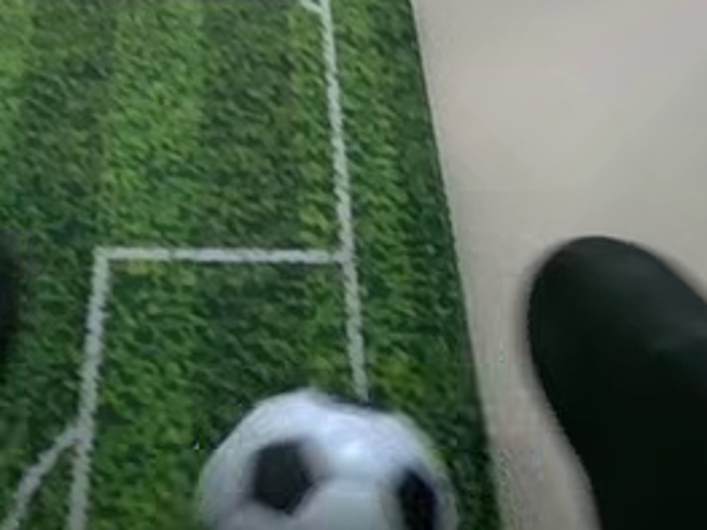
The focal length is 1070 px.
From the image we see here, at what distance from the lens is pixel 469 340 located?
0.440 feet

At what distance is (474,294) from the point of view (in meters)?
0.139

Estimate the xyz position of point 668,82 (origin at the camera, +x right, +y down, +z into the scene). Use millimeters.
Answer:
(47, -28, 167)

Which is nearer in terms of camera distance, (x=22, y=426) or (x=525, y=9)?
(x=22, y=426)

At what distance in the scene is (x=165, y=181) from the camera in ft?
0.486

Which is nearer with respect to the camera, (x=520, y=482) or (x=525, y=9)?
(x=520, y=482)

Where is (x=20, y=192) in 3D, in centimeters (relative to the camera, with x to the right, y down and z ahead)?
(-4.7, -1.0, 14.5)

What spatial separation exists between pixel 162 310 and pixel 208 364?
0.40 inches

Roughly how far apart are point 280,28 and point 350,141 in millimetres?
27

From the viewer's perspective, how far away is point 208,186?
5.81 inches

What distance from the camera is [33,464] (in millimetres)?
120

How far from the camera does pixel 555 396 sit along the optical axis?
0.107m

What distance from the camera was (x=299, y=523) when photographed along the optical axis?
0.096 m

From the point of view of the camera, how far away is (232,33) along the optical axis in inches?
6.57

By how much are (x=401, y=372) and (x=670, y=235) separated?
0.043 metres

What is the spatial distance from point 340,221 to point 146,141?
0.104 ft

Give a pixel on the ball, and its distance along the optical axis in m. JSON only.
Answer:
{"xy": [323, 523], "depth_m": 0.095}
